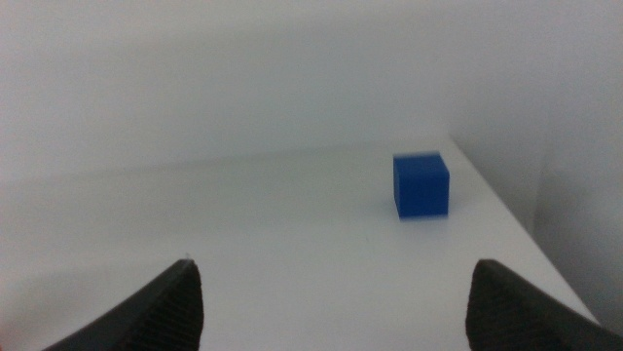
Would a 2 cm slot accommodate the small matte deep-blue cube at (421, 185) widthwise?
no
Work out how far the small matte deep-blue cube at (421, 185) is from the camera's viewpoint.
It's roughly 17.4 in from the lens.
